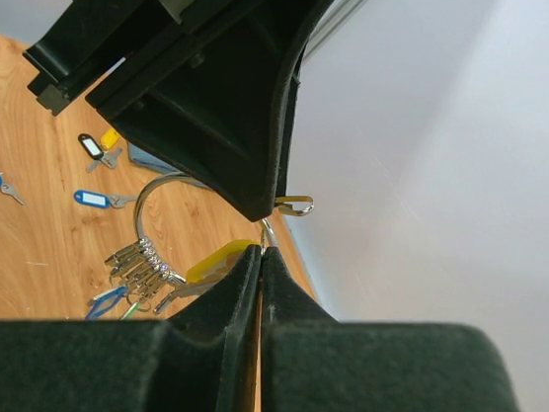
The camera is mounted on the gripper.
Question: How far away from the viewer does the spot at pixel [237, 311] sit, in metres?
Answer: Looks like 0.08 m.

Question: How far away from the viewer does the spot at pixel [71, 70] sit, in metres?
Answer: Looks like 0.11 m.

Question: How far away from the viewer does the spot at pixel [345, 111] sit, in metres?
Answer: Looks like 0.81 m.

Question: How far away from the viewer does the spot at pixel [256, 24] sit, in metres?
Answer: Looks like 0.10 m.

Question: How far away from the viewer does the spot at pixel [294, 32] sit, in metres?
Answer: Looks like 0.10 m.

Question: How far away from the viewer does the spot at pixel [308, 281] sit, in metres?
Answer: Looks like 0.79 m.

